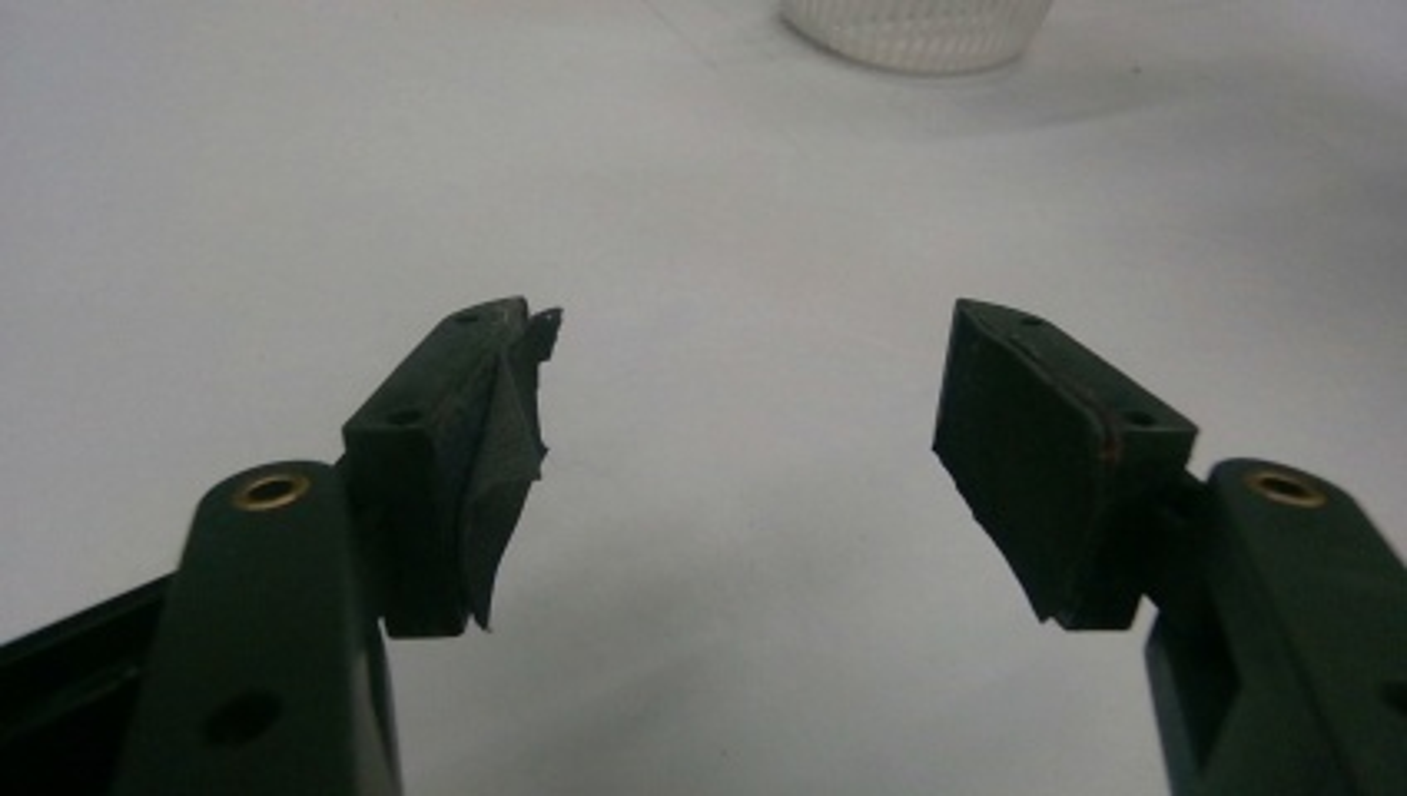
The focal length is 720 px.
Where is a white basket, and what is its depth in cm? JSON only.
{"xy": [934, 38], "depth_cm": 29.7}
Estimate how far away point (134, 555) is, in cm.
13.7
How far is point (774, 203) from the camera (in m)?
0.239
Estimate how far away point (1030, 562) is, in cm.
8.9
